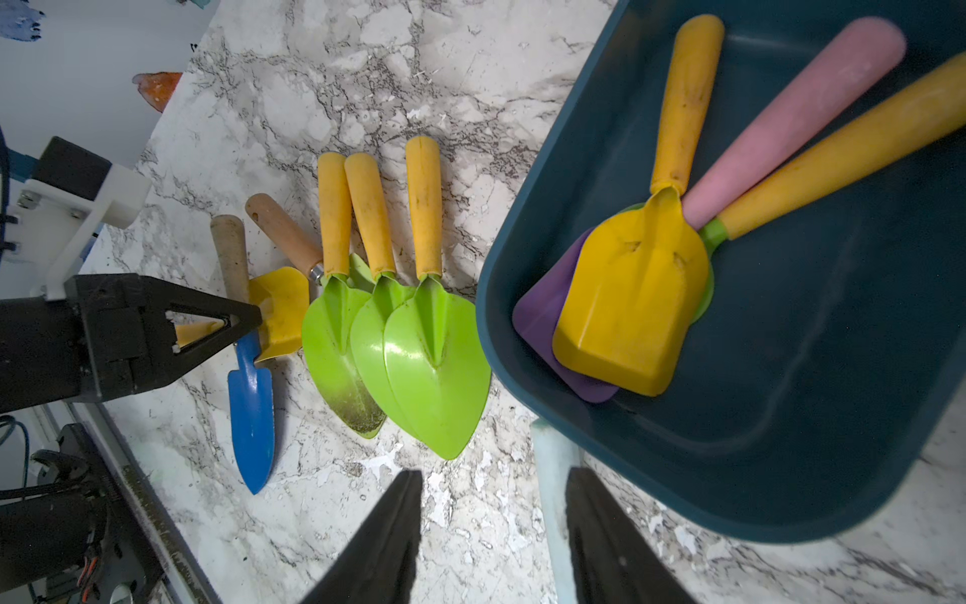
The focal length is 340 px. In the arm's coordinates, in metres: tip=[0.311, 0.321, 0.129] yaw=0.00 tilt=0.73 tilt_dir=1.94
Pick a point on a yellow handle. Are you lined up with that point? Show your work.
Yellow handle: at (699, 39)
Going straight down, the gripper lands at: (544, 434)
Gap right in the image: about 0.094 m
Gap up in the image: about 0.198 m
Image right, in the arm's axes = (cos(yaw), sin(yaw)) = (cos(0.00), sin(0.00)) = (1.000, 0.000)
Image up, in the arm's axes = (-sin(yaw), cos(yaw)) = (0.000, 1.000)
Move = gap right * image right + gap up * image up = 0.094 * (1.000, 0.000) + 0.198 * (0.000, 1.000) = (0.094, 0.198) m
Target = tip + move = (0.311, 0.321) + (0.094, 0.198) = (0.405, 0.519) m
Length of the move = sqrt(0.094^2 + 0.198^2) = 0.219 m
Lined up (within 0.02 m)? 0.219 >= 0.02, so no
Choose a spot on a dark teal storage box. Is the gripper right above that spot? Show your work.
Dark teal storage box: at (780, 439)
Going straight down, the gripper lands at: (544, 434)
Gap right in the image: about 0.112 m
Gap up in the image: about 0.004 m
Image right, in the arm's axes = (cos(yaw), sin(yaw)) = (cos(0.00), sin(0.00)) = (1.000, 0.000)
Image up, in the arm's axes = (-sin(yaw), cos(yaw)) = (0.000, 1.000)
Move = gap right * image right + gap up * image up = 0.112 * (1.000, 0.000) + 0.004 * (0.000, 1.000) = (0.112, 0.004) m
Target = tip + move = (0.311, 0.321) + (0.112, 0.004) = (0.423, 0.325) m
Length of the move = sqrt(0.112^2 + 0.004^2) = 0.112 m
Lined up (within 0.02 m)? 0.112 >= 0.02, so no
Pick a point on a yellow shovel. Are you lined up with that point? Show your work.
Yellow shovel: at (642, 265)
Going straight down, the gripper lands at: (544, 434)
Gap right in the image: about 0.055 m
Gap up in the image: about 0.081 m
Image right, in the arm's axes = (cos(yaw), sin(yaw)) = (cos(0.00), sin(0.00)) = (1.000, 0.000)
Image up, in the arm's axes = (-sin(yaw), cos(yaw)) = (0.000, 1.000)
Move = gap right * image right + gap up * image up = 0.055 * (1.000, 0.000) + 0.081 * (0.000, 1.000) = (0.055, 0.081) m
Target = tip + move = (0.311, 0.321) + (0.055, 0.081) = (0.366, 0.402) m
Length of the move = sqrt(0.055^2 + 0.081^2) = 0.098 m
Lined up (within 0.02 m)? 0.098 >= 0.02, so no
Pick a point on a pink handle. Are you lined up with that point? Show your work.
Pink handle: at (867, 49)
Going straight down, the gripper lands at: (544, 434)
Gap right in the image: about 0.143 m
Gap up in the image: about 0.153 m
Image right, in the arm's axes = (cos(yaw), sin(yaw)) = (cos(0.00), sin(0.00)) = (1.000, 0.000)
Image up, in the arm's axes = (-sin(yaw), cos(yaw)) = (0.000, 1.000)
Move = gap right * image right + gap up * image up = 0.143 * (1.000, 0.000) + 0.153 * (0.000, 1.000) = (0.143, 0.153) m
Target = tip + move = (0.311, 0.321) + (0.143, 0.153) = (0.454, 0.474) m
Length of the move = sqrt(0.143^2 + 0.153^2) = 0.209 m
Lined up (within 0.02 m)? 0.209 >= 0.02, so no
